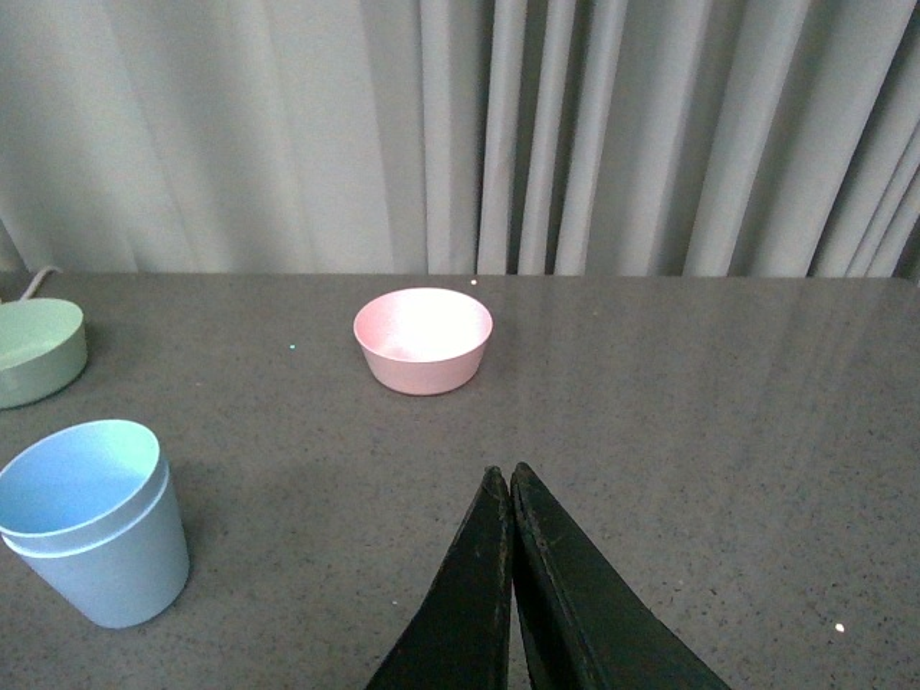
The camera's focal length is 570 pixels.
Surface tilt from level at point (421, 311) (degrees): 60°
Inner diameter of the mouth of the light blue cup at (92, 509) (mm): 71 mm
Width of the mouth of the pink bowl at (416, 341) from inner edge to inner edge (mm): 116 mm
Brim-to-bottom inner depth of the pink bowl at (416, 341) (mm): 44 mm
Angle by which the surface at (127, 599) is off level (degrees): 84°
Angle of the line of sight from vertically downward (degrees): 57°
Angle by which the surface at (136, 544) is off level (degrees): 83°
